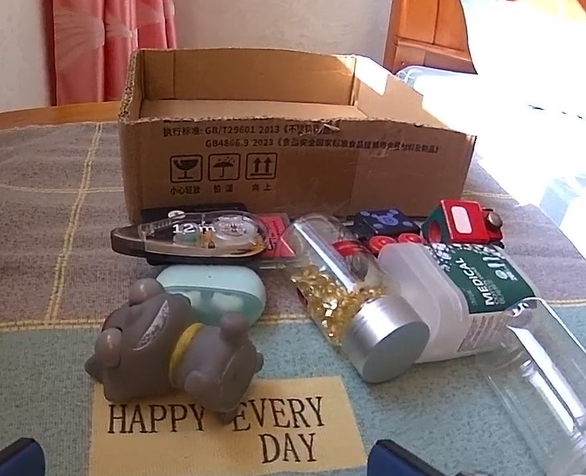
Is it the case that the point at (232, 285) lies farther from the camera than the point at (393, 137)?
no
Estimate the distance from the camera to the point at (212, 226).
Roughly 27.7cm.
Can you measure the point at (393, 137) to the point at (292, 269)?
About 12.5cm apart.
